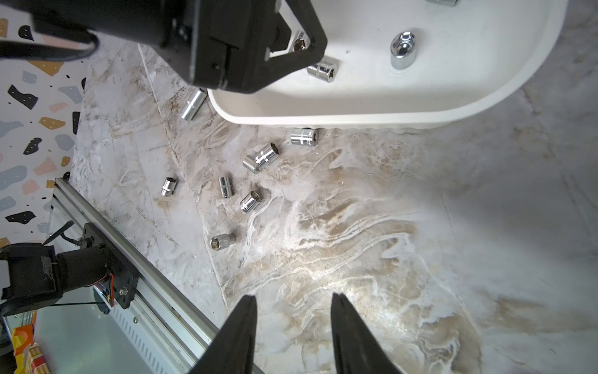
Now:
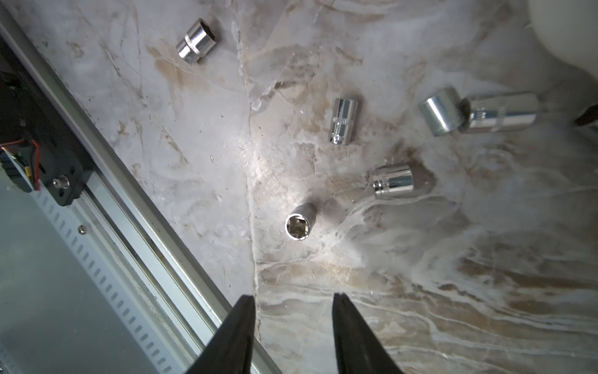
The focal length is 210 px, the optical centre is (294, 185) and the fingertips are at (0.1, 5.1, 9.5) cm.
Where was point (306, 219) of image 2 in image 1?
[226, 240]
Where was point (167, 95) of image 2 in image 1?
[164, 215]
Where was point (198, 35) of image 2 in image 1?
[167, 183]
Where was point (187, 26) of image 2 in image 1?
[163, 182]
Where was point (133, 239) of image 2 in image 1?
[162, 312]
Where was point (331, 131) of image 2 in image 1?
[223, 193]
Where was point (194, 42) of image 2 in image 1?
[166, 187]
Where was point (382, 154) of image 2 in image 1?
[248, 192]
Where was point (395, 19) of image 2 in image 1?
[229, 140]
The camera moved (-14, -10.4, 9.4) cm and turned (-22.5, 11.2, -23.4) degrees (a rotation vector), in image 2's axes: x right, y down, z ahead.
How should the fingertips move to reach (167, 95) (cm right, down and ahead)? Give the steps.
In image 1: (164, 215)
Lens distortion: small
Corrected for the turn = (164, 215) rotated by (22.5, -11.2, 23.4) degrees = (102, 52)
Disparity in x = 102 - 167 = -65 px
Pixels from centre = 102 - 294 = -192 px
Depth = (focal length * move right - pixels from centre * move ahead) / disparity = (210 * (-14) - (-192) * 9.4) / (-65) = (-2940 - (-1804.8)) / (-65) = -1135.2 / (-65) = 17.5 cm
Right of the camera: about -10.7 cm
Down from the camera: about -7.1 cm
From the fingertips = (right, down, depth) - fingertips = (-10.7, -7.1, 17.5) - (0.1, 5.1, 9.5) = (-10.8, -12.2, 8.0) cm
Would the fingertips close on that exact spot? no
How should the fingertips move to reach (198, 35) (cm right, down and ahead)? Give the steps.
In image 1: (167, 183)
Lens distortion: small
Corrected for the turn = (167, 183) rotated by (22.5, -11.2, 23.4) degrees = (112, 8)
Disparity in x = 112 - 198 = -86 px
Pixels from centre = 112 - 294 = -182 px
Depth = (focal length * move right - pixels from centre * move ahead) / disparity = (210 * (-14) - (-182) * 9.4) / (-86) = (-2940 - (-1710.8)) / (-86) = -1229.2 / (-86) = 14.3 cm
Right of the camera: about -6.6 cm
Down from the camera: about -9.6 cm
From the fingertips = (right, down, depth) - fingertips = (-6.6, -9.6, 14.3) - (0.1, 5.1, 9.5) = (-6.7, -14.7, 4.8) cm
Would the fingertips close on that exact spot? no
